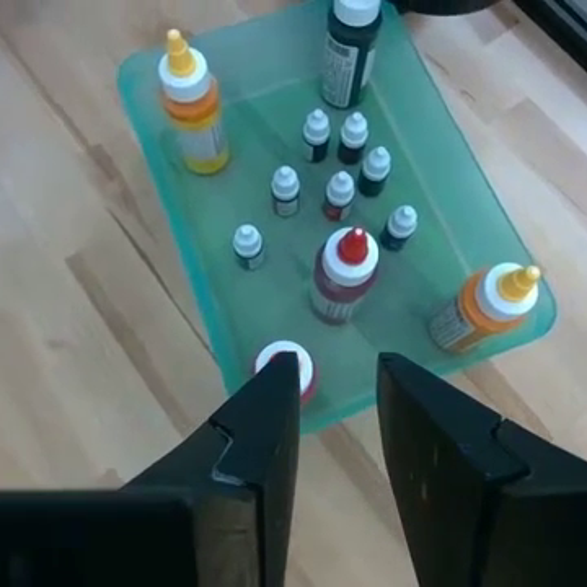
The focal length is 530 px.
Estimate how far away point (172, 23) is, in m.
0.418
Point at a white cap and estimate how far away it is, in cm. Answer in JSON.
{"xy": [356, 127], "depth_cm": 34.8}
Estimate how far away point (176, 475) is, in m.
0.061
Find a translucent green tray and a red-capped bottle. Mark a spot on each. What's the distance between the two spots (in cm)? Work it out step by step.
Translucent green tray: at (261, 51), depth ≈ 37.0 cm
Red-capped bottle: at (349, 253), depth ≈ 25.9 cm
Offset across the image ≈ 15.7 cm
Depth offset = 37.0 - 25.9 = 11.1 cm
Distance = sqrt(offset across the image^2 + depth offset^2) = sqrt(15.7^2 + 11.1^2) = 19.2 cm
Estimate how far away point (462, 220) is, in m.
0.374
